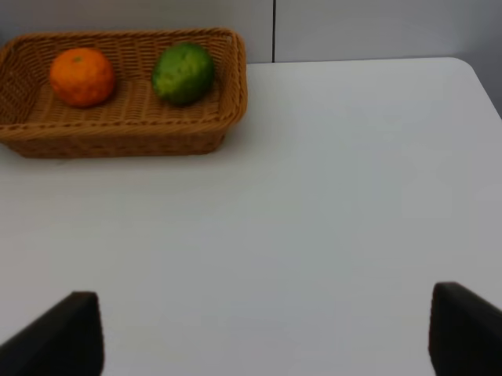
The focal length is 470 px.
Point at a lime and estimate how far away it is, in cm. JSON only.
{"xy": [183, 70], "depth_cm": 55.9}
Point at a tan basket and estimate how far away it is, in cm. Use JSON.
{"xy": [135, 124], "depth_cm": 49.1}
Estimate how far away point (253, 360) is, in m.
0.380
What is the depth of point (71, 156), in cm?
54.5
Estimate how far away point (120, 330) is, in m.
0.400
